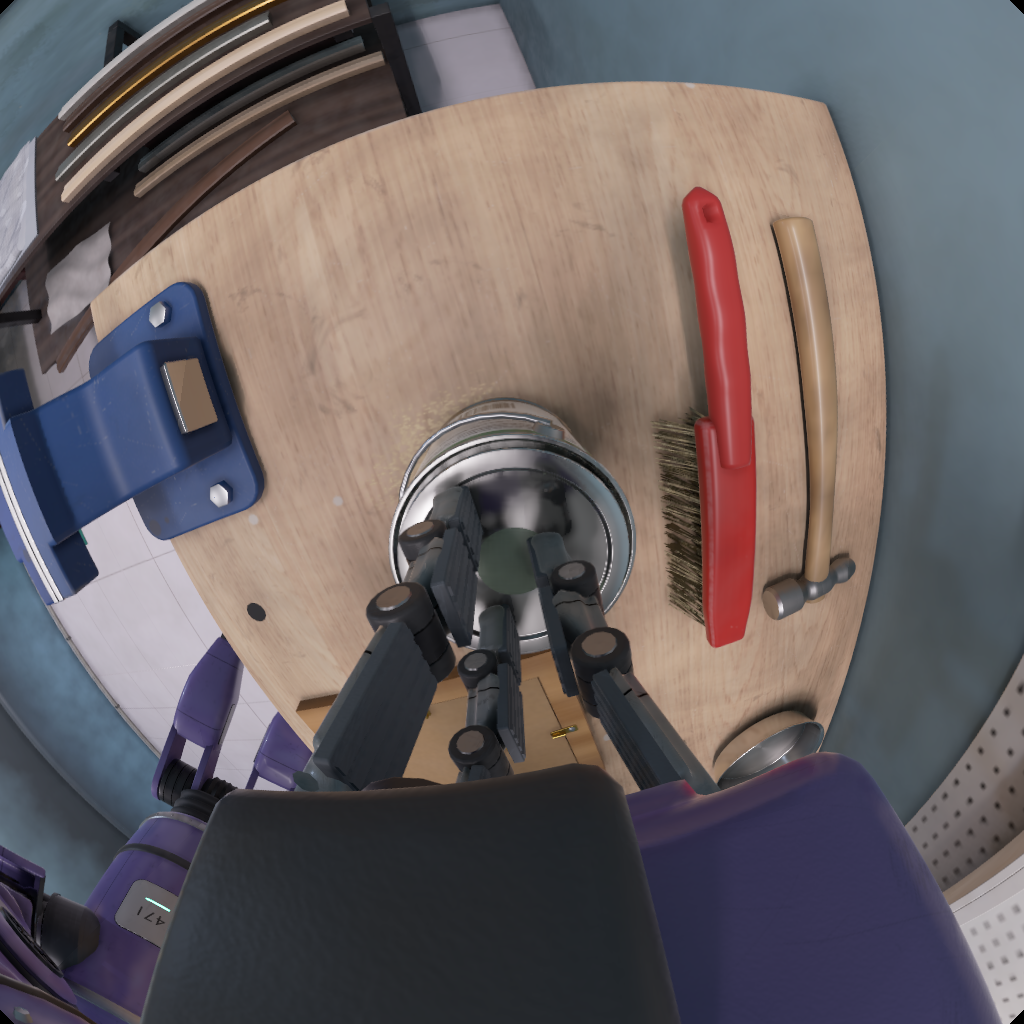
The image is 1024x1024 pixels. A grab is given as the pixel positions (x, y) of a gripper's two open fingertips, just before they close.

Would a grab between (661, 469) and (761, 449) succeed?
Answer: Yes

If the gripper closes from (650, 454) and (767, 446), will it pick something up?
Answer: Yes

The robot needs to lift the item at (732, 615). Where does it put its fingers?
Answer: [[654, 476], [767, 462]]

